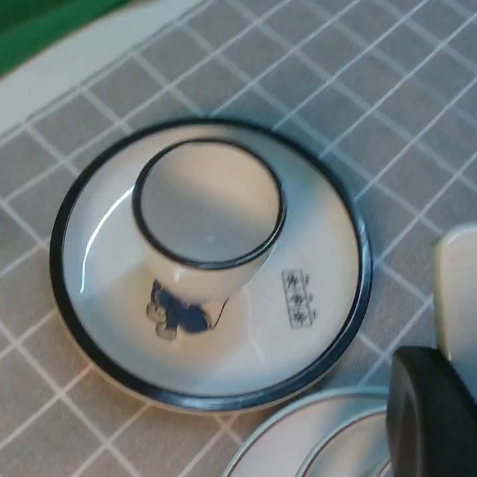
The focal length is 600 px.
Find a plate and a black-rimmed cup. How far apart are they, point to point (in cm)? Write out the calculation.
Plate: pixel (232, 366), depth: about 33.6 cm
Black-rimmed cup: pixel (206, 196), depth: about 31.2 cm
Gap across the image: about 9.5 cm
Depth gap = 33.6 - 31.2 = 2.4 cm
Total distance = sqrt(gap across the image^2 + depth gap^2) = sqrt(9.5^2 + 2.4^2) = 9.8 cm
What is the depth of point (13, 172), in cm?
39.0
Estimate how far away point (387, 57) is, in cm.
47.8
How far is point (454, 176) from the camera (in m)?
0.43
